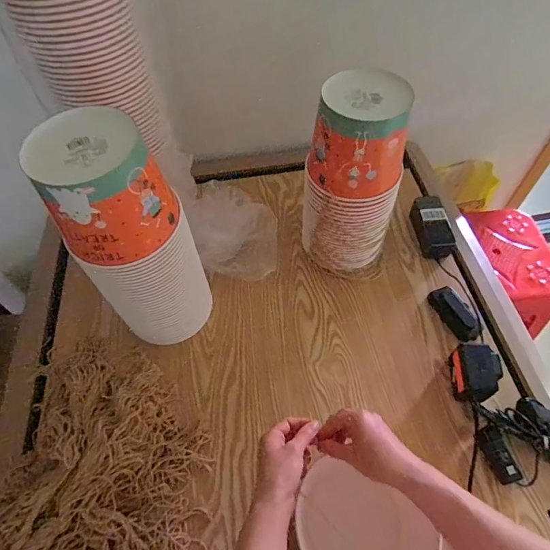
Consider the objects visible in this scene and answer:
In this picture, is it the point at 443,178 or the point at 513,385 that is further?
the point at 443,178

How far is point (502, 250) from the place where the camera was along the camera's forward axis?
101.3 centimetres

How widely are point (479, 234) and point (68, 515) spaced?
1068 mm

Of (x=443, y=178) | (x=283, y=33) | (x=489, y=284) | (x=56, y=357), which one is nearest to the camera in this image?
(x=56, y=357)

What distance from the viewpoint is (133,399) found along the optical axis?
2.023ft

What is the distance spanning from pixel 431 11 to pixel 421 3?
0.176ft

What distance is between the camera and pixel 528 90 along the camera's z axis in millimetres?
1318

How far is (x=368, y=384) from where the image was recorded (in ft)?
2.173

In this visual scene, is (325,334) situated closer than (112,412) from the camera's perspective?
No

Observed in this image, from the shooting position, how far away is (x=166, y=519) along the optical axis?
21.72 inches

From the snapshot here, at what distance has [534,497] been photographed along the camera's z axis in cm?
56.1

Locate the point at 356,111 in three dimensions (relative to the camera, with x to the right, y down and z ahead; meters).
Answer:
(0.111, -0.223, 0.532)

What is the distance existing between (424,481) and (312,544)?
212 mm

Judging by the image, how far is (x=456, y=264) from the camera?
784mm

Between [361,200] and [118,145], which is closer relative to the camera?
[118,145]

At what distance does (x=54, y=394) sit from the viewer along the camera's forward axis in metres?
0.636

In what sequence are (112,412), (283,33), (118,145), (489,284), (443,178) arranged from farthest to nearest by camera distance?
(283,33) > (443,178) > (489,284) > (112,412) > (118,145)

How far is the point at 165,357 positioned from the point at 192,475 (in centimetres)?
19.9

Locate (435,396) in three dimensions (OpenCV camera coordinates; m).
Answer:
(0.265, 0.201, 0.643)

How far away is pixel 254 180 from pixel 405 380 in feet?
1.807

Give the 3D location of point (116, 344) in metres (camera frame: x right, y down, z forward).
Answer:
(-0.286, 0.126, 0.704)

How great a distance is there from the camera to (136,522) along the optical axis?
54.0 centimetres

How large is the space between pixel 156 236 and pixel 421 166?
2.337ft
